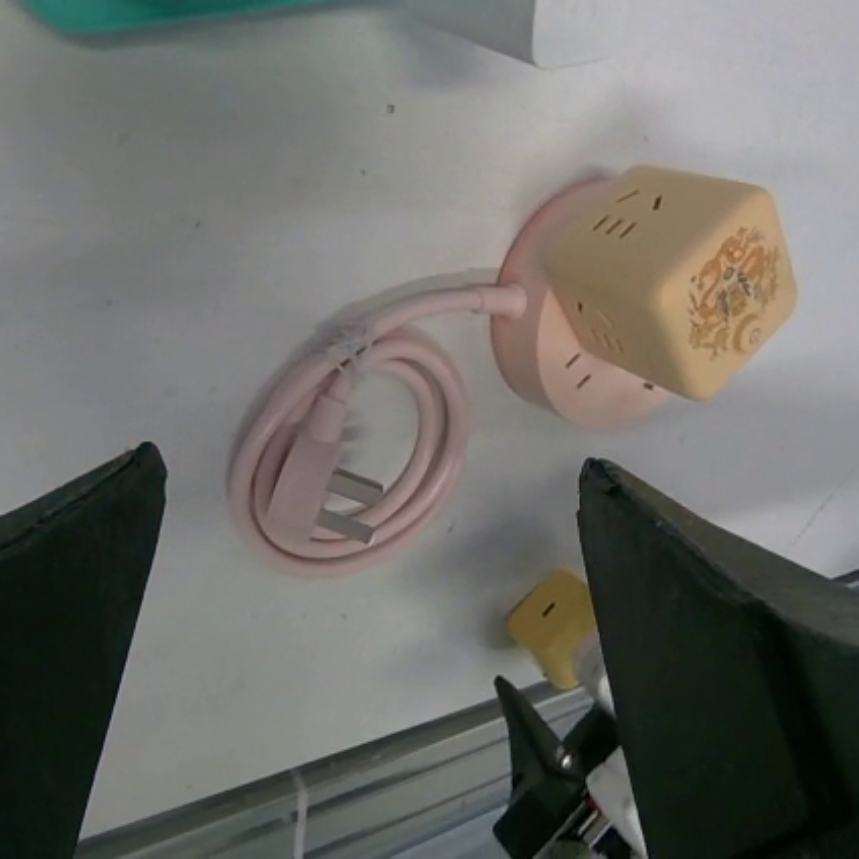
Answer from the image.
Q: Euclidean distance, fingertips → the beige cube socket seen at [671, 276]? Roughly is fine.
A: approximately 5 inches
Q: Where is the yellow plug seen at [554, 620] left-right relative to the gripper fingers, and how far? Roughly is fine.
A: 3 inches to the right
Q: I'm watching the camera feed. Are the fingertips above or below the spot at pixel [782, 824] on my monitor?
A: above
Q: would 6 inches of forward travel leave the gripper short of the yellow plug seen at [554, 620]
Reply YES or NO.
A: NO
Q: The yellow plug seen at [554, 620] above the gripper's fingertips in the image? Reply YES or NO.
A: NO
